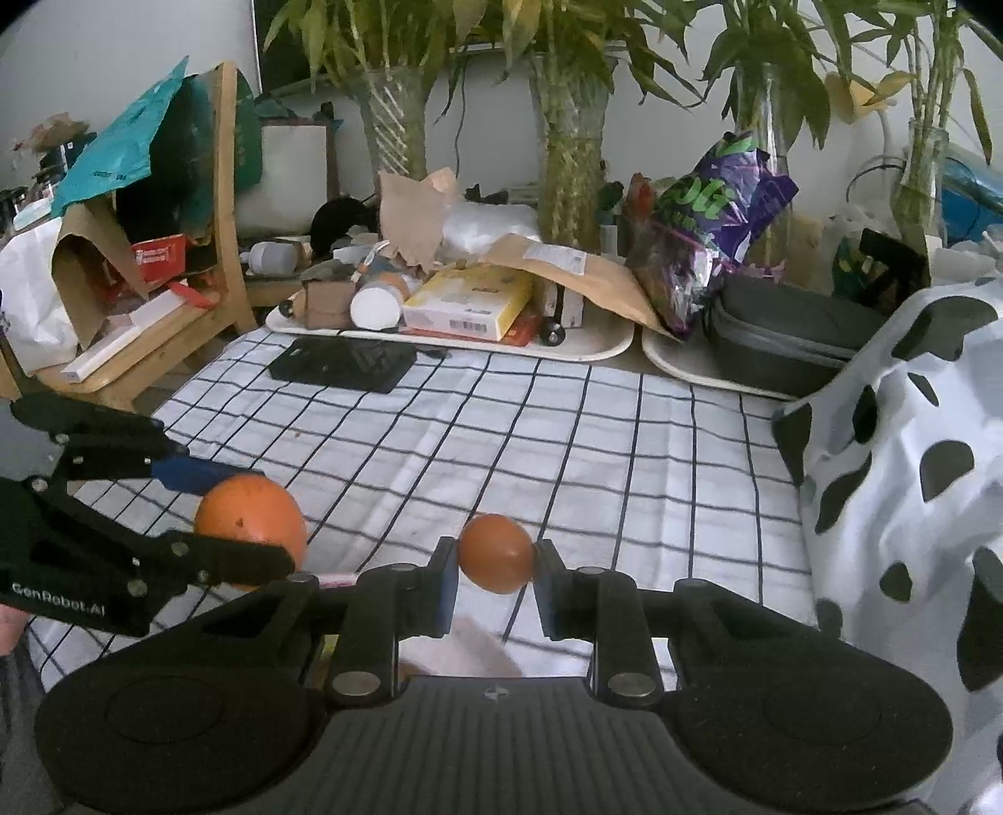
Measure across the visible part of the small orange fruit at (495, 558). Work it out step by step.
Physical size ≈ 2.5 cm
Edges: (493, 593), (498, 514)
Size in the image = √((498 − 493)² + (593 − 514)²) = 79 px
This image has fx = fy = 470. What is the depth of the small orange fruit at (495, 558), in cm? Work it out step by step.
Depth = focal length × physical size / size in the image = 470 × 2.5 / 79 = 14.9 cm
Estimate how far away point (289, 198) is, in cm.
87.4
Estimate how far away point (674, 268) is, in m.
0.400
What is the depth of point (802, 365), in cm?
31.6
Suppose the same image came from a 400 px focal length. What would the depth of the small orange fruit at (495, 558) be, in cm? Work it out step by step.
Depth = focal length × physical size / size in the image = 400 × 2.5 / 79 = 12.7 cm
